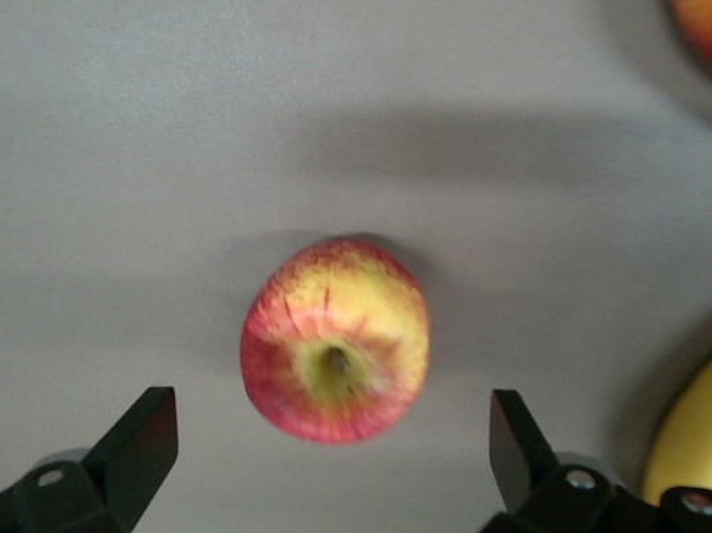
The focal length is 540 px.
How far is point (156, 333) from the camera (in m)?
0.253
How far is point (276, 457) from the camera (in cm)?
26.4
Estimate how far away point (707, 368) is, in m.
0.244
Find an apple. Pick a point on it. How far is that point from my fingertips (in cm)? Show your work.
Where the fingertips would meet: at (333, 418), depth ≈ 16.4 cm
Apple: at (335, 339), depth ≈ 18.4 cm
Forward = object depth - fingertip depth = 18.4 - 16.4 = 2.0 cm
Right of the fingertips ≈ 0.0 cm
Down from the fingertips ≈ -2.0 cm
Distance = sqrt(forward^2 + right^2 + down^2) = sqrt(2.0^2 + 0.0^2 + (-2.0)^2) = 2.8 cm
